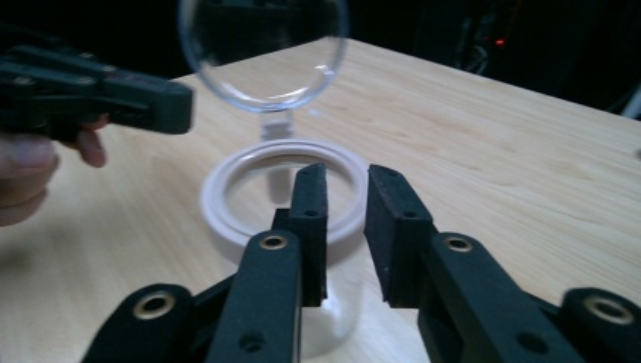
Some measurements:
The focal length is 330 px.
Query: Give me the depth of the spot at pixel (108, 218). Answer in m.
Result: 0.264
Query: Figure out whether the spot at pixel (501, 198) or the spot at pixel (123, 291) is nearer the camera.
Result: spot at pixel (123, 291)
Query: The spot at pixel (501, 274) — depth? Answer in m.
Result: 0.062
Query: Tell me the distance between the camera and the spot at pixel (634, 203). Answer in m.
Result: 0.276
